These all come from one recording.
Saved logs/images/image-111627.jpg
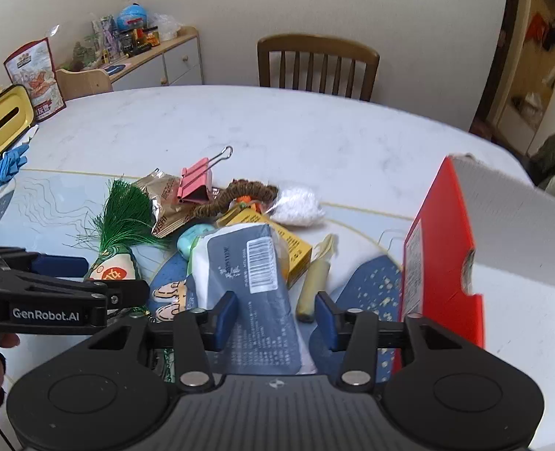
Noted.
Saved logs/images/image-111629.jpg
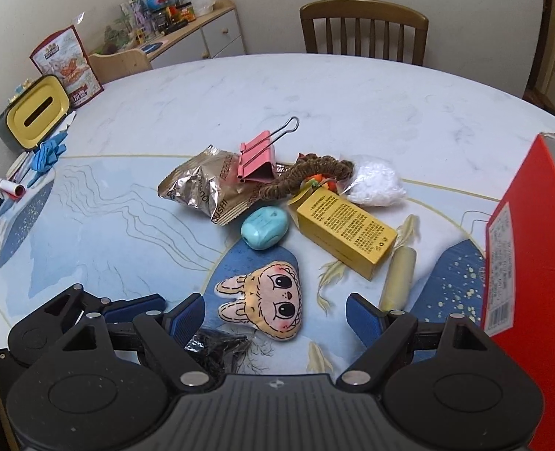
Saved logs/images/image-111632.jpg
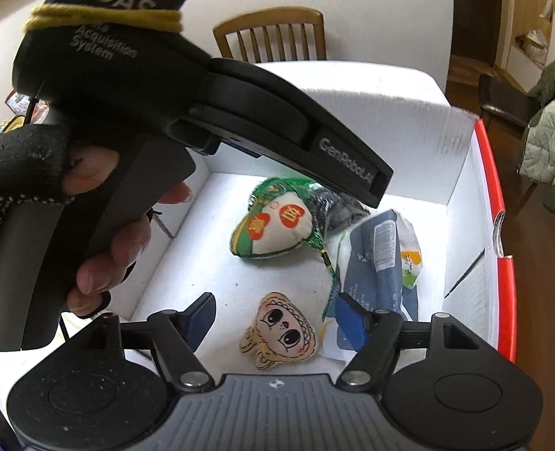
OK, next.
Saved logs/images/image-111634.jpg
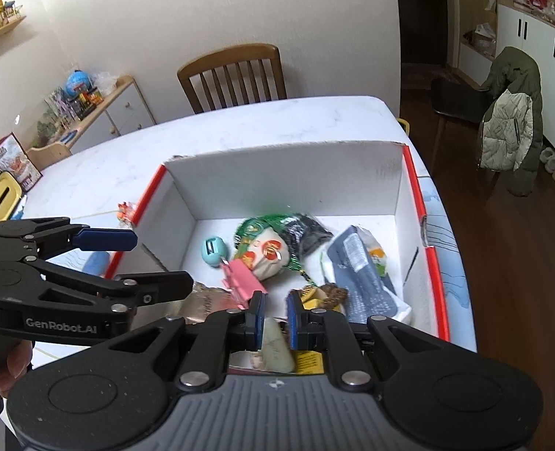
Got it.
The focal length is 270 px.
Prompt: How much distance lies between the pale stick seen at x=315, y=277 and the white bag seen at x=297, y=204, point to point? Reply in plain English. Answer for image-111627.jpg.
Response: Close to 7.6 centimetres.

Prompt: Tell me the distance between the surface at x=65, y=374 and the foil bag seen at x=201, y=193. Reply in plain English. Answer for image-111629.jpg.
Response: I'd say 18.8 centimetres.

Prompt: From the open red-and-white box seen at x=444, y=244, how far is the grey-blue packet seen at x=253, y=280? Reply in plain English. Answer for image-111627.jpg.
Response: ~12.2 centimetres

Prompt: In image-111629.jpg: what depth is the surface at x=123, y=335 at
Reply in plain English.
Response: The camera is 7.6 centimetres from the surface at x=123, y=335.

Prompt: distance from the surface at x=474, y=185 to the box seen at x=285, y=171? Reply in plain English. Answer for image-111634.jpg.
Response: My estimate is 144.0 centimetres.

